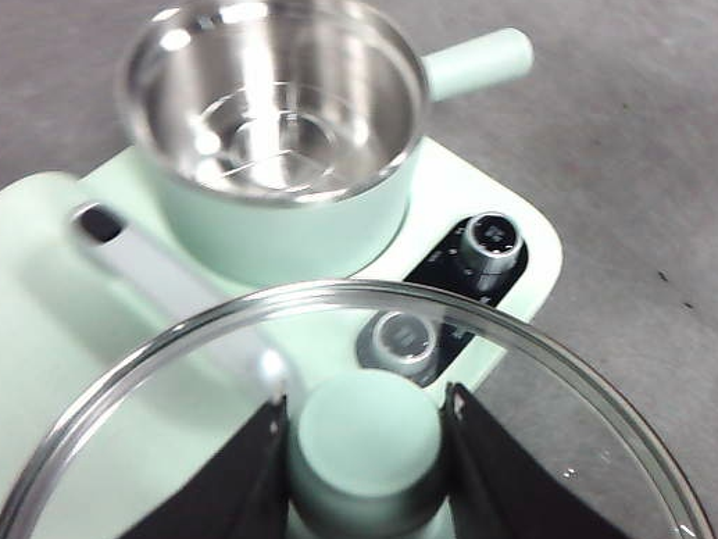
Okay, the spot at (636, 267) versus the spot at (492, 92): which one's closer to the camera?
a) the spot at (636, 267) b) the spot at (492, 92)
a)
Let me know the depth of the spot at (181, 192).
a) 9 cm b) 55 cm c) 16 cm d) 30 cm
d)
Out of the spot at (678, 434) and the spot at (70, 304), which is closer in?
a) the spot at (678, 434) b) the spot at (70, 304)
b)
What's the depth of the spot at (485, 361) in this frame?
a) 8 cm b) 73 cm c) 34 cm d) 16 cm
c)
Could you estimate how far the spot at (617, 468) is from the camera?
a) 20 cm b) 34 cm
b)
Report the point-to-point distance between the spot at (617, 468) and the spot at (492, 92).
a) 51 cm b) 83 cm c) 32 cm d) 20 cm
c)
